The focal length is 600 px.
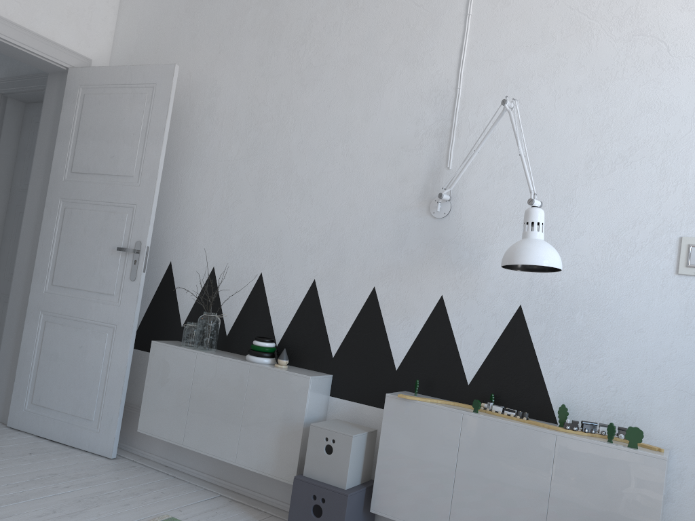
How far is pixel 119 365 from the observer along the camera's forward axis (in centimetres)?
308

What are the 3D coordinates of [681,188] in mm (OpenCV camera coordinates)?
(1146, -265, 2063)

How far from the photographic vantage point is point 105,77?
334 cm

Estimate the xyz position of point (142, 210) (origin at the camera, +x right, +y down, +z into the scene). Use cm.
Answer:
(-106, -29, 313)

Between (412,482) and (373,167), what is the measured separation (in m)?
1.33

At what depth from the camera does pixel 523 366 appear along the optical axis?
226 cm

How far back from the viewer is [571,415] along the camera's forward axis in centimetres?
215

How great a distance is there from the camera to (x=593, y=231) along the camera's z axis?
7.18ft

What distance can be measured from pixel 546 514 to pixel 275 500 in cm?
123

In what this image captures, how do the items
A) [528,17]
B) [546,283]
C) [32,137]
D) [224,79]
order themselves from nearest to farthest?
[546,283], [528,17], [224,79], [32,137]

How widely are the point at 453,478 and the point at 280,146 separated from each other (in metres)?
1.73

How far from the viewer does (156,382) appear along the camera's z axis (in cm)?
296

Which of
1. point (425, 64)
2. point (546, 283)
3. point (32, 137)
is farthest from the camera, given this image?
point (32, 137)

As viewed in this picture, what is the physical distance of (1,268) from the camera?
14.1ft

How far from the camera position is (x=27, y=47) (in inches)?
129

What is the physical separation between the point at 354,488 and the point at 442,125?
59.6 inches

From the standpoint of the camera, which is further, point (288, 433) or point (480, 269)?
point (288, 433)

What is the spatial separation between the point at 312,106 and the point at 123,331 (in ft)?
4.88

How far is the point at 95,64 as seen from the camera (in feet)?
12.0

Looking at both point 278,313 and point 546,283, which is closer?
point 546,283

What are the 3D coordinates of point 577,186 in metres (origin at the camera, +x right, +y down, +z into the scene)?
(0.85, -0.29, 2.24)

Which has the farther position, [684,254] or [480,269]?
[480,269]

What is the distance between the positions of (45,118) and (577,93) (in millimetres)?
2962
